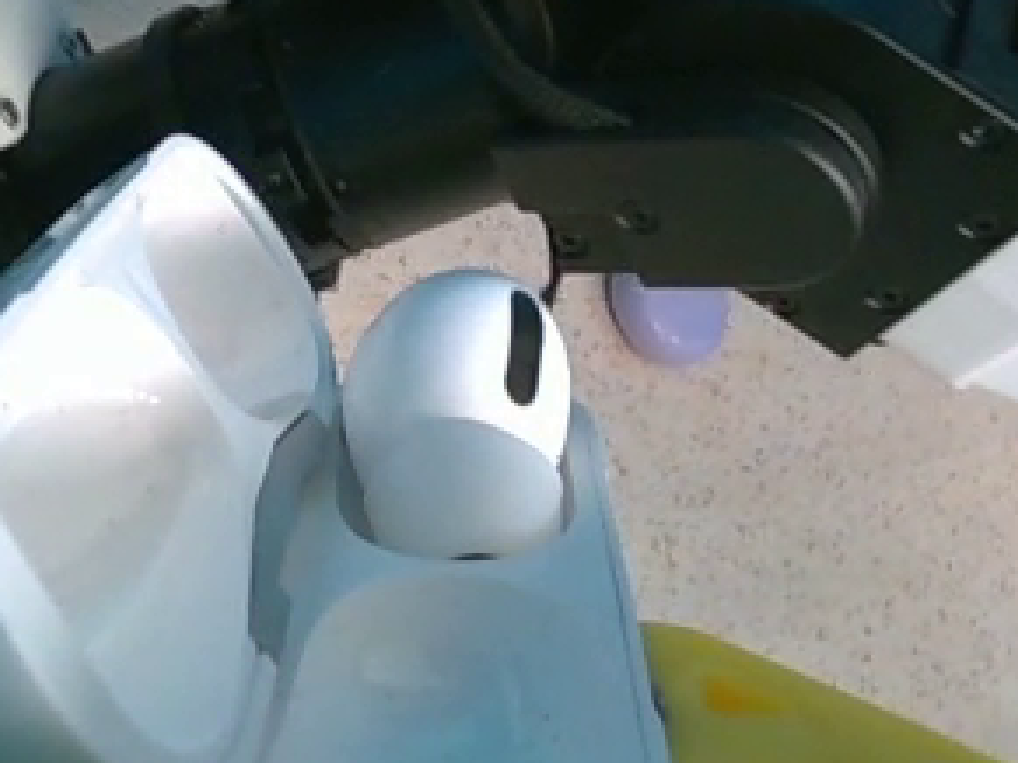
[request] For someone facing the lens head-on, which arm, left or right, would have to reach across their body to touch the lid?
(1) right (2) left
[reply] 2
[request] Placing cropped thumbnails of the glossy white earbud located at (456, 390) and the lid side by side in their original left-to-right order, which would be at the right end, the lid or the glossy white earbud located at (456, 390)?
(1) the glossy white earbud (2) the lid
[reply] 1
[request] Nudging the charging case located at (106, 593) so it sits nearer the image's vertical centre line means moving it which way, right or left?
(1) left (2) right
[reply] 2
